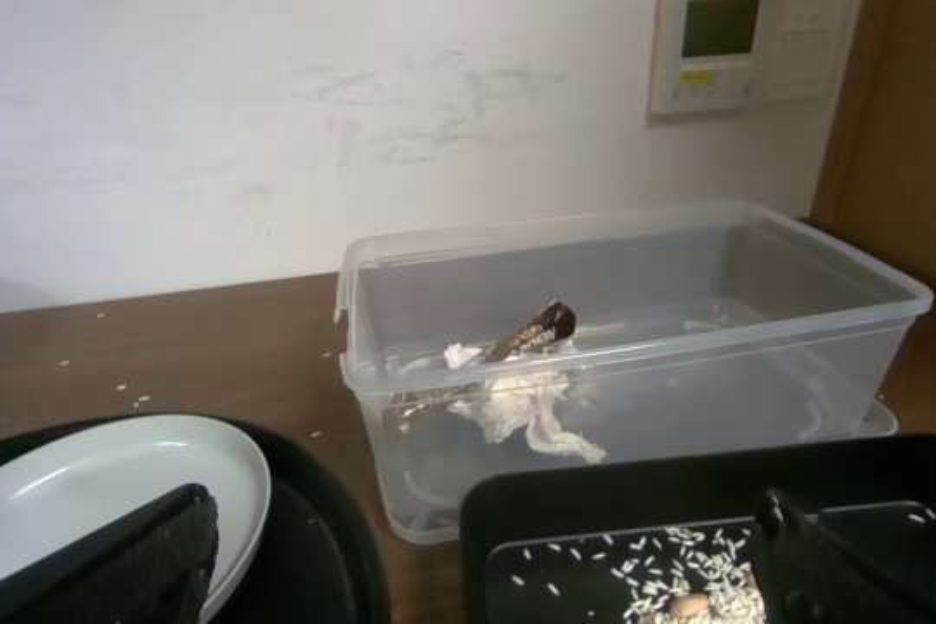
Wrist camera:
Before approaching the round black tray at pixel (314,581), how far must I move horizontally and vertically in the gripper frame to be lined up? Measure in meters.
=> left by 0.084 m, down by 0.168 m
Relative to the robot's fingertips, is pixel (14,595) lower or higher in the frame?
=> lower
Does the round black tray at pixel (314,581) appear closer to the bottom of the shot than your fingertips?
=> yes
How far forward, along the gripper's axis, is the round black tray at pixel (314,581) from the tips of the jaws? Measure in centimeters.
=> 12.6 cm
